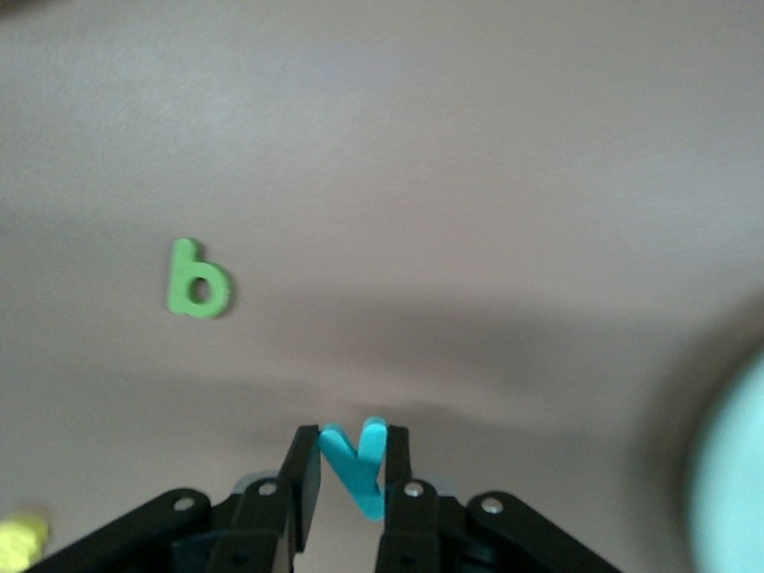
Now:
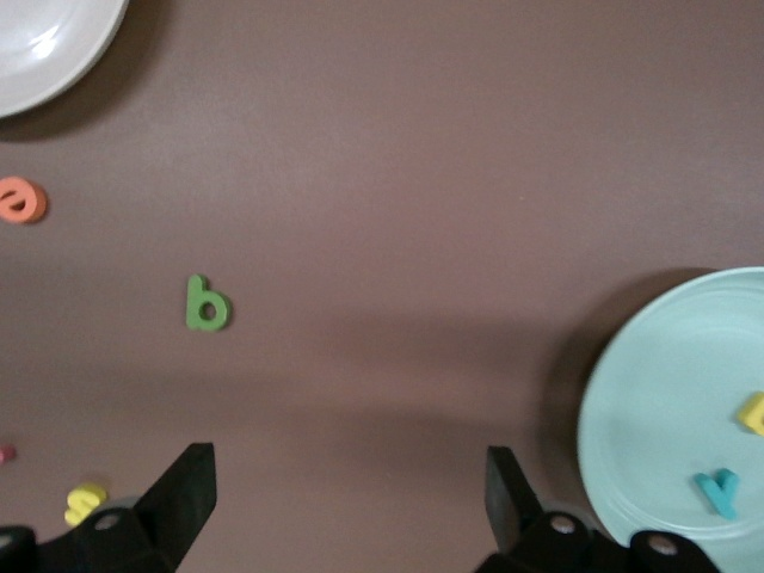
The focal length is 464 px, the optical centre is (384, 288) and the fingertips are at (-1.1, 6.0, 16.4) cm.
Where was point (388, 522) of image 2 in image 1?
out of view
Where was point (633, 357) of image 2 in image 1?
out of view
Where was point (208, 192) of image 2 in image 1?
[205, 123]
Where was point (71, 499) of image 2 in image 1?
[1, 535]
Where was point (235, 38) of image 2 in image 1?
out of view
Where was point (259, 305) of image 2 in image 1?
[272, 285]
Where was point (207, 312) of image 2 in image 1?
[198, 291]
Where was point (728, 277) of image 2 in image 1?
out of view
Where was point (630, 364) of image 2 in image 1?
out of view
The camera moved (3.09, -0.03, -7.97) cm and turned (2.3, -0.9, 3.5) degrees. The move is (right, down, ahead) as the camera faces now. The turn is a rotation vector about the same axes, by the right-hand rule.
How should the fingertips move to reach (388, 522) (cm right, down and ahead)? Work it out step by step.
Match in image 1: out of view, so can't triangulate
Estimated depth ~ 30.2 cm
Right of the camera ~ 0.2 cm
Down from the camera ~ 15.4 cm
Offset = (right, down, depth) - fingertips = (0.2, 15.4, 30.2) - (-1.1, 6.0, 16.4) = (1.3, 9.4, 13.8) cm
Between the fingers? no
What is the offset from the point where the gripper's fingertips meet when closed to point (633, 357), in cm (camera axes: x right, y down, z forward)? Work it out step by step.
Match in image 1: out of view, so can't triangulate
Estimated depth ~ 28.0 cm
Right of the camera ~ 15.2 cm
Down from the camera ~ 4.2 cm
Offset = (right, down, depth) - fingertips = (15.2, 4.2, 28.0) - (-1.1, 6.0, 16.4) = (16.3, -1.8, 11.6) cm
Between the fingers? no
